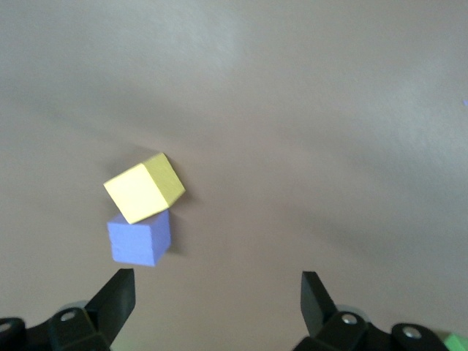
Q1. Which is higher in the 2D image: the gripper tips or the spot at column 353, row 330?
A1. The gripper tips are higher in the 2D image.

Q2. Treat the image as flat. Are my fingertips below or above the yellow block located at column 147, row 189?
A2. The fingertips appear below the yellow block located at column 147, row 189 in the image.

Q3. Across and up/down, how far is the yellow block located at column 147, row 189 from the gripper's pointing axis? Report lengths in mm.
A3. Move 96mm to the left and 34mm up.

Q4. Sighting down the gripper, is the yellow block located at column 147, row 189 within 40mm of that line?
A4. No

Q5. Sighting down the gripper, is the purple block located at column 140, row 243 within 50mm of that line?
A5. No

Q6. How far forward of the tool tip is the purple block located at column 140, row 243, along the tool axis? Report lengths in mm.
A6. Estimated 195mm.

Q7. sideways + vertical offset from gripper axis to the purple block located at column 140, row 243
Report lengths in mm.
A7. Shift 112mm to the left and 38mm down.

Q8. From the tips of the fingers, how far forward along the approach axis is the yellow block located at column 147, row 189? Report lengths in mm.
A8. Close to 176mm.

